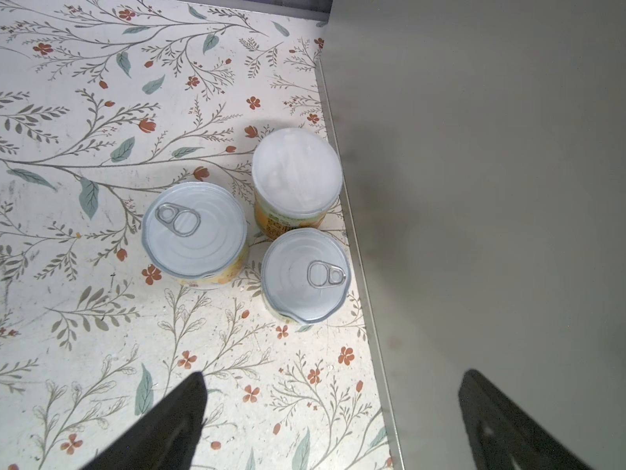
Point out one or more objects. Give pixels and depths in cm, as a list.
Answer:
- floor (59, 325): 23.1 cm

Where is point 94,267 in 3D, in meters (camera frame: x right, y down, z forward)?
(-0.191, 0.027, 0.248)

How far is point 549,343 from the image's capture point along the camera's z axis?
11.2 centimetres

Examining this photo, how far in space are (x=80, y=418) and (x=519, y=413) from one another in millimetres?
290

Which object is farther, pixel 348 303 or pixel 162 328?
pixel 348 303

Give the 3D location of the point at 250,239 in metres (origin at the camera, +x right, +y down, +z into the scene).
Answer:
(-0.063, 0.004, 0.280)

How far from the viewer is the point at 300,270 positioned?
22.0 cm

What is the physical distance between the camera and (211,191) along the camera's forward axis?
0.225m

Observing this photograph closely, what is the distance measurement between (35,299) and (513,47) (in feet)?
1.182

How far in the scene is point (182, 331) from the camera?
245mm

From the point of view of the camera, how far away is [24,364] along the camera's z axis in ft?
0.723

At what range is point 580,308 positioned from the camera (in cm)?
9.8

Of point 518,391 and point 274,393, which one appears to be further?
point 274,393

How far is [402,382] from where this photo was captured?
8.99 inches

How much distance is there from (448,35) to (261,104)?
239 mm

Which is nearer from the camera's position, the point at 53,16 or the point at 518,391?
the point at 518,391

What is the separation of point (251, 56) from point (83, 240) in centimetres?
27.2

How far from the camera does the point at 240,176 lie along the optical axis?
29.9 centimetres
